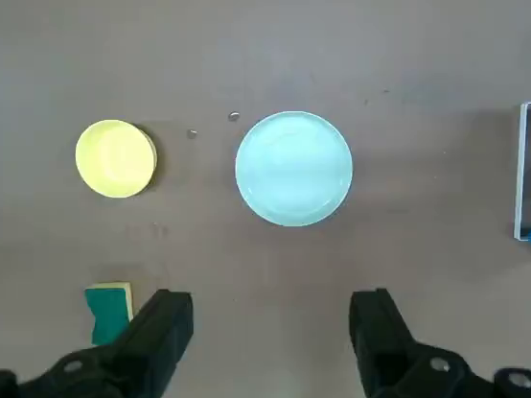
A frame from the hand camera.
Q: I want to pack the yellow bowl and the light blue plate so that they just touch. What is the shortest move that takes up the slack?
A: Roughly 4.6 inches
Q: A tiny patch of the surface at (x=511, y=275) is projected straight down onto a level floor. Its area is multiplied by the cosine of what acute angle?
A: Roughly 0 deg
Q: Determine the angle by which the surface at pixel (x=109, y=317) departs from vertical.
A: Roughly 90 deg
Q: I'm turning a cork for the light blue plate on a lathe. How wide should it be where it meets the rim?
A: Roughly 6.8 inches
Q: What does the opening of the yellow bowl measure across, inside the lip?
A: Roughly 4.2 inches
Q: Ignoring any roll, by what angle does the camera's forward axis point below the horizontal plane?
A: Roughly 75 deg
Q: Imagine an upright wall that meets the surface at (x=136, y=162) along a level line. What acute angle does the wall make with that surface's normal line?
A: Roughly 2 deg
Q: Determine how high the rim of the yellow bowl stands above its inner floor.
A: Roughly 1.5 inches
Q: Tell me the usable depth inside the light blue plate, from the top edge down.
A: Roughly 0.6 inches
